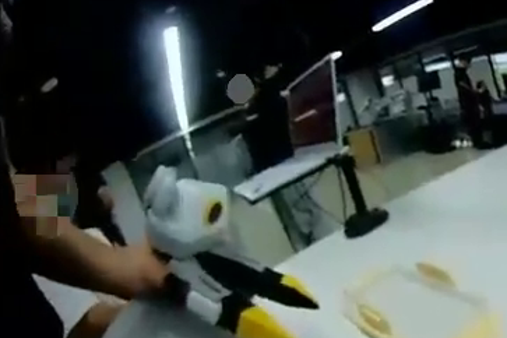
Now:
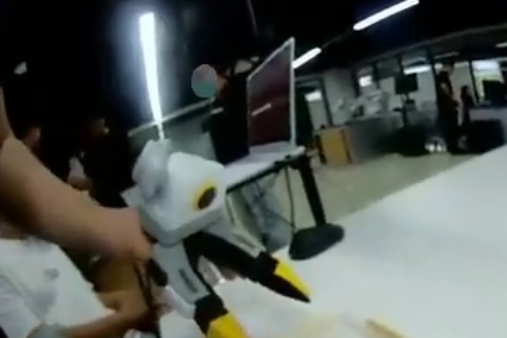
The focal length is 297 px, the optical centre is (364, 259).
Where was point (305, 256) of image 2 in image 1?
[360, 233]
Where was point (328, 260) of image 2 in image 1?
[378, 235]
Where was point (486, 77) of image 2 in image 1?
[506, 70]
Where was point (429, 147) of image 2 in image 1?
[455, 143]
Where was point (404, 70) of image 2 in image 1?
[425, 68]
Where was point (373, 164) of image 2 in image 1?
[401, 162]
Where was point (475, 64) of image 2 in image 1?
[494, 58]
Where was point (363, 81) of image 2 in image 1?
[386, 81]
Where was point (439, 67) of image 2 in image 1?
[457, 63]
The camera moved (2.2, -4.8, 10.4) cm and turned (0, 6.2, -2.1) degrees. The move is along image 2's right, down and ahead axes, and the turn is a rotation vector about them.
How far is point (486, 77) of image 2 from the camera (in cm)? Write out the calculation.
Match in image 1: (506, 70)
Lens distortion: too large to triangulate
Depth ≈ 343.2 cm
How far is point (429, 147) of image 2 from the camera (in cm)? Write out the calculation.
Match in image 1: (455, 143)
Lens distortion: too large to triangulate
Depth ≈ 429.9 cm
